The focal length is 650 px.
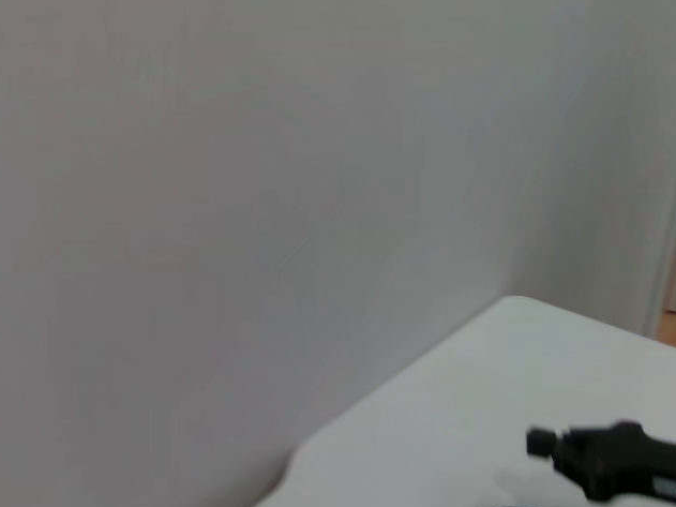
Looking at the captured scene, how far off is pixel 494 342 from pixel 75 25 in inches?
22.08

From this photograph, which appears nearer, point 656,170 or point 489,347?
point 489,347

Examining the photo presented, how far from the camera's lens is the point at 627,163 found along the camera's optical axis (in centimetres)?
99.4

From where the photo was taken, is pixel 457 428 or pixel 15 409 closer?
pixel 15 409

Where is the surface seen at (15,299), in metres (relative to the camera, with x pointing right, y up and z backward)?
(-0.171, -0.024, -0.346)

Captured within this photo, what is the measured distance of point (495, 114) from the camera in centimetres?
66.4

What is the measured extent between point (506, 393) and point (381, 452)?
0.501ft

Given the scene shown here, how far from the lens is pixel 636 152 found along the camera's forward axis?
1.01m

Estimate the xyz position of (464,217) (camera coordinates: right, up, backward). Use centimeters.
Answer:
(13.2, 3.8, -68.4)

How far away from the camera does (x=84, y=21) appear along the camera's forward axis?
331 millimetres

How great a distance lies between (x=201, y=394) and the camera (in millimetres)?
474

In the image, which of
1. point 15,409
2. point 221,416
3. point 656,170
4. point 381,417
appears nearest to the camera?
point 15,409

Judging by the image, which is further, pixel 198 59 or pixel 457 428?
pixel 457 428

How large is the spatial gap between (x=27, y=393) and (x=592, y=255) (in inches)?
33.85

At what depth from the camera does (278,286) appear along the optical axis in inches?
19.63

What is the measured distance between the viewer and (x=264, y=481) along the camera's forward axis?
1.845 ft

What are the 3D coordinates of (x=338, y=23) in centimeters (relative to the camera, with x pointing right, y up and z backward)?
(0.0, 16.2, -46.3)

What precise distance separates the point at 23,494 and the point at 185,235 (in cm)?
18.2

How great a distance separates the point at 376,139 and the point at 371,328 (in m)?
0.18

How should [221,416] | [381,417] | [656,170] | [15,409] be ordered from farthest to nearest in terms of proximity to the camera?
[656,170] → [381,417] → [221,416] → [15,409]

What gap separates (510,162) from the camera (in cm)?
72.2

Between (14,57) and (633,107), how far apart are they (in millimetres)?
857

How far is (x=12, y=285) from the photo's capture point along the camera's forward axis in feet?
1.12
